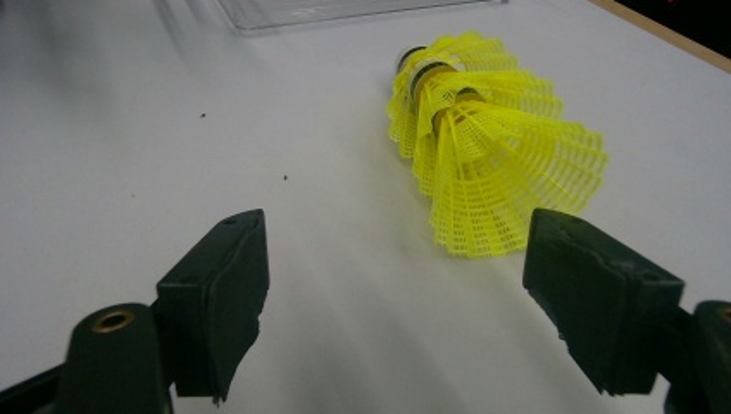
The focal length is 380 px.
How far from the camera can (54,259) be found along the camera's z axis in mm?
133

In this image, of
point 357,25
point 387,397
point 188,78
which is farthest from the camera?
point 357,25

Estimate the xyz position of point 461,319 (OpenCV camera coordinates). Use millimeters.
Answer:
(35, 41, 137)

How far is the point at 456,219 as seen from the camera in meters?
0.159

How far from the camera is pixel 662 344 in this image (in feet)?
0.213

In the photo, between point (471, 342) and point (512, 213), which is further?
point (512, 213)

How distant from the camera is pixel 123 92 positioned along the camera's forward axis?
196 millimetres

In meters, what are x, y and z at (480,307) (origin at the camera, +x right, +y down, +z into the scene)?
(0.044, 0.038, 0.141)

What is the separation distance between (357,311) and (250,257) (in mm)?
66

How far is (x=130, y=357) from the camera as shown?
0.167 ft

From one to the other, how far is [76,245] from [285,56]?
15.9 centimetres

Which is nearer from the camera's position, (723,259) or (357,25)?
(723,259)

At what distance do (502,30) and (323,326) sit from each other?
0.920 ft

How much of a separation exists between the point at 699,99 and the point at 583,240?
0.283 meters

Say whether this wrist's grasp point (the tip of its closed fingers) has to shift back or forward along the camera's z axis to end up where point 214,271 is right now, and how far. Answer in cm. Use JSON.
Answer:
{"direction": "back", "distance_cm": 4.8}

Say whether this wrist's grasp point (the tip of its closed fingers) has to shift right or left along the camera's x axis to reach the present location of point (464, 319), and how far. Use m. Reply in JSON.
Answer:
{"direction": "right", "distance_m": 0.028}

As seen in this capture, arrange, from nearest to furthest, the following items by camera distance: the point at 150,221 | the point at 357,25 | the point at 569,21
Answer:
the point at 150,221
the point at 357,25
the point at 569,21

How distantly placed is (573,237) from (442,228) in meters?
0.078

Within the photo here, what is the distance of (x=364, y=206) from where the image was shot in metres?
0.166

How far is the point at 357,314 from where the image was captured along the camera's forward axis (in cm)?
13.4

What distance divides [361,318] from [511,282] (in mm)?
63

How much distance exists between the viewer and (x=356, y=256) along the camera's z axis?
0.490 feet

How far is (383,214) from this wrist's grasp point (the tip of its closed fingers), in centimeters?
5.2

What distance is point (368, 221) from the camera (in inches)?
6.33

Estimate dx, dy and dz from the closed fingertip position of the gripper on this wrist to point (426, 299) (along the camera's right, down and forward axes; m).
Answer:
(0.014, 0.028, 0.029)

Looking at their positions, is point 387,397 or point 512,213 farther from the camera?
point 512,213

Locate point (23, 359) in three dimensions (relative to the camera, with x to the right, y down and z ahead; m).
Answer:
(-0.103, 0.046, 0.112)
